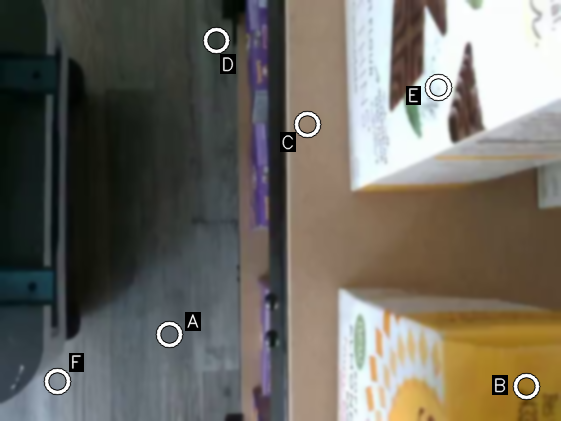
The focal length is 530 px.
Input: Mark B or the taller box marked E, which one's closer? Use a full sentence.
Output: In the comparison between the taller box marked E and mark B, the closer to the camera is mark B.
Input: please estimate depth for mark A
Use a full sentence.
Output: The camera sees mark A at a depth of 37.0 in.
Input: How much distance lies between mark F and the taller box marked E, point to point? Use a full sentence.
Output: Between mark F and the taller box marked E, the distance is 37.0 in.
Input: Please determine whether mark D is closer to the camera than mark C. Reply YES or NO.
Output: NO.
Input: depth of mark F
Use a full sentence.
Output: Relative to the camera, mark F sits at a depth of 36.0 in.
